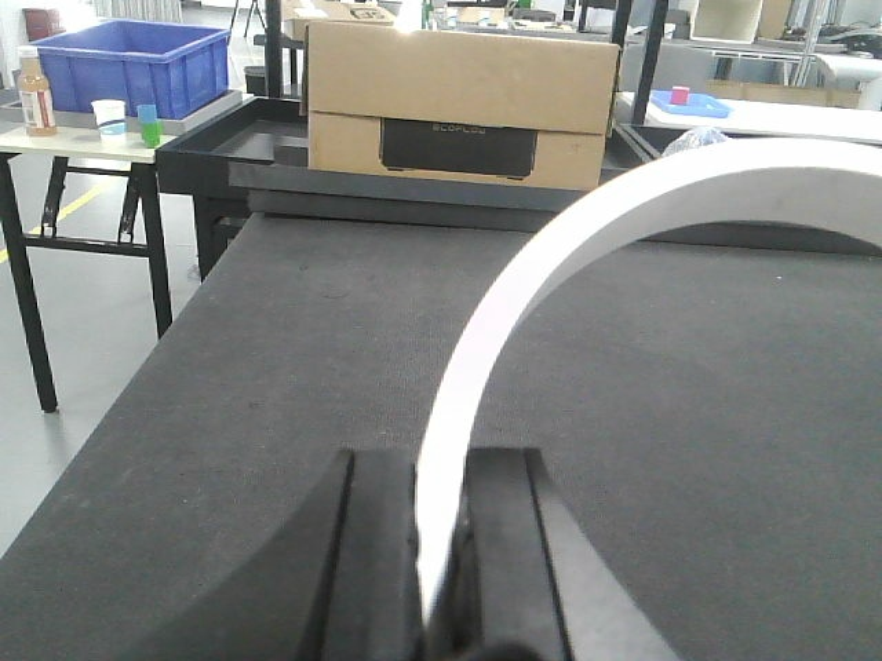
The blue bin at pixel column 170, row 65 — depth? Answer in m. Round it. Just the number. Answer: 1.60
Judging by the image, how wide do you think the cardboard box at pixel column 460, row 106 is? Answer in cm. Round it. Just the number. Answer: 21
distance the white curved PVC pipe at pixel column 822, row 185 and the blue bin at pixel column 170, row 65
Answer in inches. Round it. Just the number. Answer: 66
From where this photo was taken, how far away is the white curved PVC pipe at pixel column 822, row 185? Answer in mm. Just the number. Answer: 144
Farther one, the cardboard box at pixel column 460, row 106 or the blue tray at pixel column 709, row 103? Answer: blue tray
